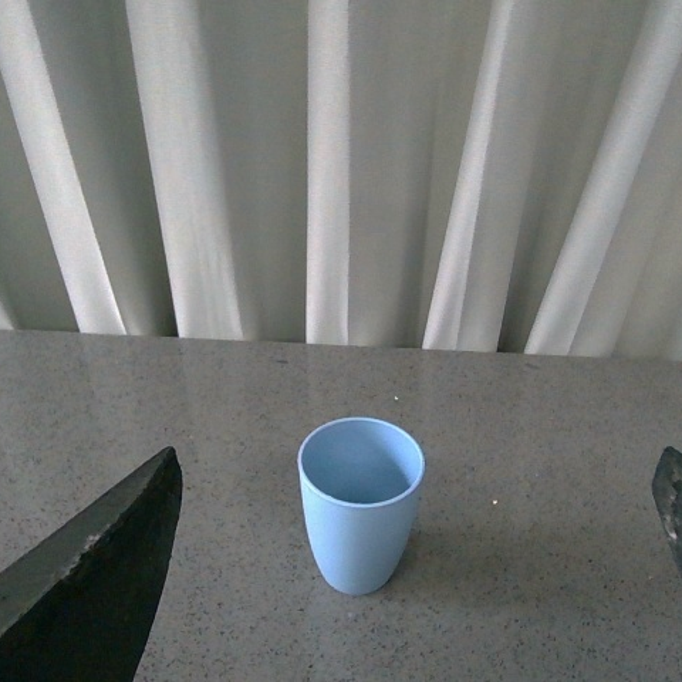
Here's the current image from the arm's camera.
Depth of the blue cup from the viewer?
about 15.3 inches

